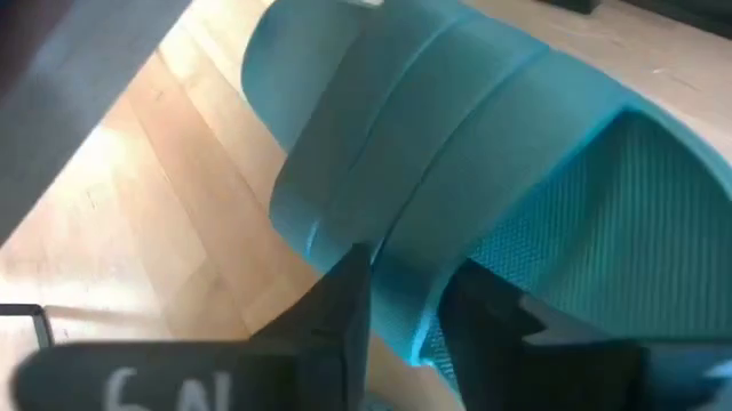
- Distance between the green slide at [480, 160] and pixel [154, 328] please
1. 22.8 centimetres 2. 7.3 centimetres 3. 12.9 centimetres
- 1
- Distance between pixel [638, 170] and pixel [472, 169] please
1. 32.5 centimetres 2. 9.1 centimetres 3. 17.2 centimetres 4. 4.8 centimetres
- 4
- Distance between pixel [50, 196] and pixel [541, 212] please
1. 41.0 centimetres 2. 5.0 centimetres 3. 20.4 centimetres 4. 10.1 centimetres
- 1
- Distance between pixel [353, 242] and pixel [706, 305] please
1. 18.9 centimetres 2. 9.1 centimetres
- 2
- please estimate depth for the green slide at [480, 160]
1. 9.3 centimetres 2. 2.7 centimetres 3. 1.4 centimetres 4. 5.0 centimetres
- 1
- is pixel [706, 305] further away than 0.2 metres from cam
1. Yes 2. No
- 2
